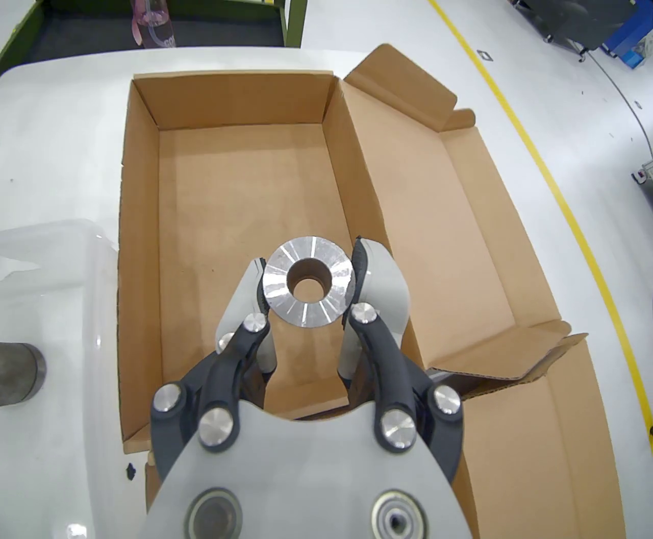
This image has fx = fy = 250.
What's the range from the camera to the surface at (149, 339)? Maybe 197 mm.
Measured from the camera, is the surface at (100, 421) farther than the surface at (530, 10)? no
Tell which is farther away: the surface at (434, 217) or the surface at (254, 505). It would be the surface at (434, 217).
Out of the surface at (191, 144) and the surface at (462, 318), which one is the farther away? I'd go with the surface at (191, 144).
